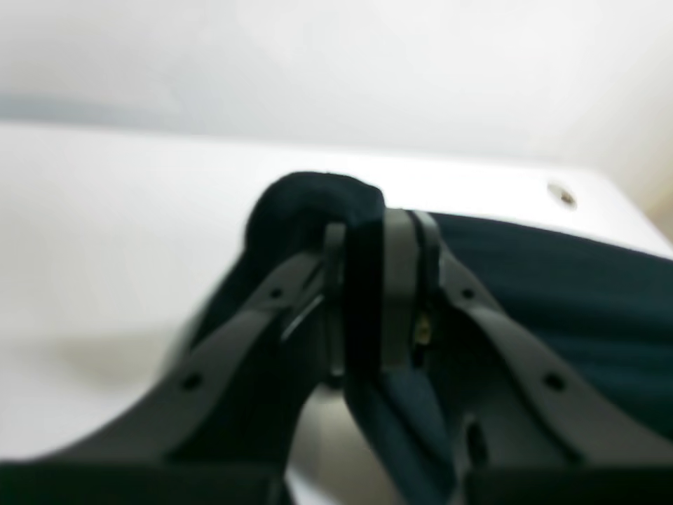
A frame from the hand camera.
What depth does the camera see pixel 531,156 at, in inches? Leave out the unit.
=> 24.5
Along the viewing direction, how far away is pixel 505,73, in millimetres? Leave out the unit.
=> 500
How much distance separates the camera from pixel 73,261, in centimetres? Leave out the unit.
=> 33.1
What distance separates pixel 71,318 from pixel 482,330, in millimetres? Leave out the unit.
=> 324
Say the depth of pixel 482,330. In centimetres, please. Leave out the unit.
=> 7.2
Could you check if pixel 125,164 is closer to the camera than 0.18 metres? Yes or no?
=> No
